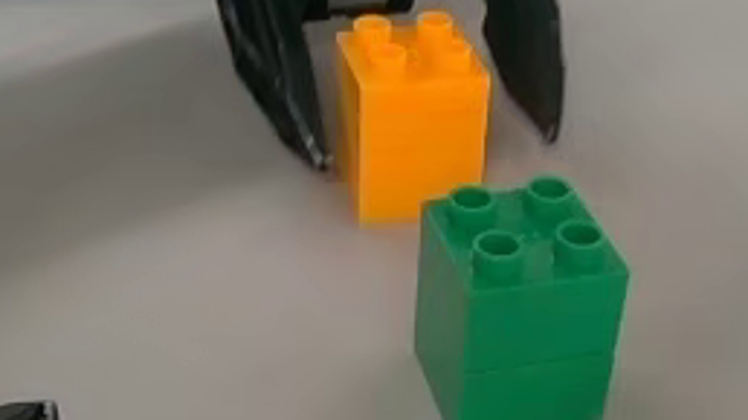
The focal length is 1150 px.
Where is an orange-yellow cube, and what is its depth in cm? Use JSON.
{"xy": [413, 82], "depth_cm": 26.3}
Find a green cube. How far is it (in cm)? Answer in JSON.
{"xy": [523, 285], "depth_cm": 20.4}
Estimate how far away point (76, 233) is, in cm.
28.0
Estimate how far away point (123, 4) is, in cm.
38.3
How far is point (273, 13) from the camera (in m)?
0.30
